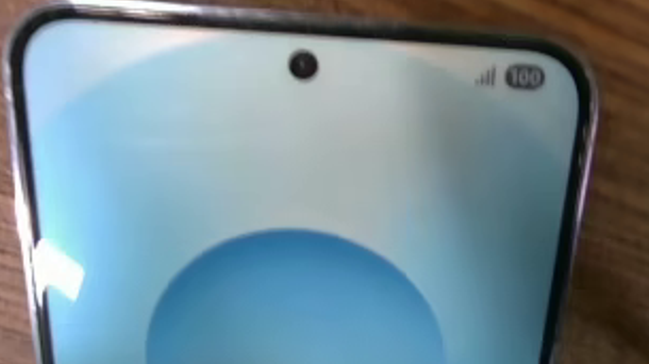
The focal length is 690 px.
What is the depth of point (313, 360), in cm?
9.7
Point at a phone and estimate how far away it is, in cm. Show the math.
Position in the image: (301, 177)
Edges: (30, 296), (562, 296)
Apparent size = 562 - 30 = 532 px
Real size ≈ 7.3 cm
Depth = focal length * real size / apparent size = 690 * 7.3 / 532 = 9.5 cm
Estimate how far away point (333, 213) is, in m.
0.092
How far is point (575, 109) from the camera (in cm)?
9.0
